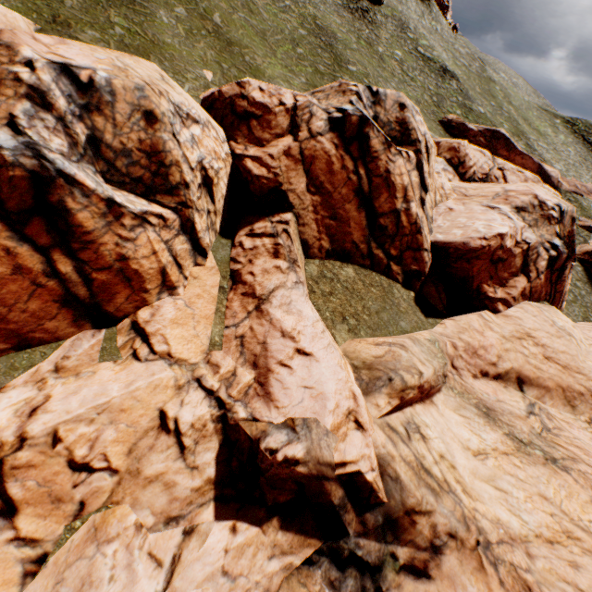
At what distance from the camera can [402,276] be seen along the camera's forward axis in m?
19.3

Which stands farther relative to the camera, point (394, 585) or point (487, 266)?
point (487, 266)

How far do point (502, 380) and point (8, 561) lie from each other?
2156cm

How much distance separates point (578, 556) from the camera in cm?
1003

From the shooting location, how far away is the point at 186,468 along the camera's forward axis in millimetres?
10117

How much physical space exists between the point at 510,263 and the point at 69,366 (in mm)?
25121

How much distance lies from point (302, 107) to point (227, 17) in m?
18.5

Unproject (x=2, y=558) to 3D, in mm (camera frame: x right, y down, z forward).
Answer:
(-7503, 6700, 7562)

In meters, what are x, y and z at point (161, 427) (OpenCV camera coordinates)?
(-4.61, 4.52, 10.15)

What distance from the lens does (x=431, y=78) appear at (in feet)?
139

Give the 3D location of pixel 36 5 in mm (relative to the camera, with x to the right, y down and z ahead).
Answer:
(-16299, -18274, 18594)

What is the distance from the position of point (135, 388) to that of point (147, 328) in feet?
8.14

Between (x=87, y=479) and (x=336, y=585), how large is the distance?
8257 mm

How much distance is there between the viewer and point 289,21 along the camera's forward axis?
3359 cm

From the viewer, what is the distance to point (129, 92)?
10812 mm

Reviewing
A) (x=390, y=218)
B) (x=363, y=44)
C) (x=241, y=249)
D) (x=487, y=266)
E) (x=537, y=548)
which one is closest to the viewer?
(x=537, y=548)

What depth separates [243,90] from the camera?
54.6ft

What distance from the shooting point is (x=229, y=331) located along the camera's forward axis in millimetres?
13438

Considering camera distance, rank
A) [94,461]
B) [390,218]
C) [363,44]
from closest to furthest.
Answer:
[94,461]
[390,218]
[363,44]

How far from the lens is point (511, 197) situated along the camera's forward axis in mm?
23141

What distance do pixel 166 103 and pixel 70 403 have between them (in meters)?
11.5

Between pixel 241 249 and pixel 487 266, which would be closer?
pixel 241 249

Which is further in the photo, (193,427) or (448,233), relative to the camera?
(448,233)
